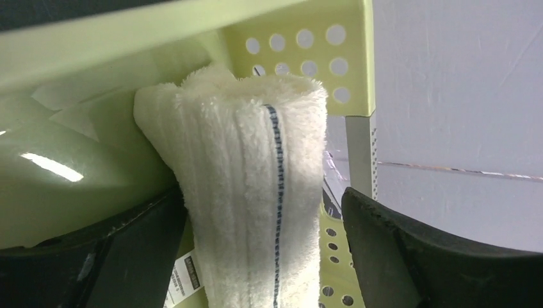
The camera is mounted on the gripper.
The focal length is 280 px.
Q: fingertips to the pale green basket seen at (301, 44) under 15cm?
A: yes
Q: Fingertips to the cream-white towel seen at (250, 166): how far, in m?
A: about 0.054m
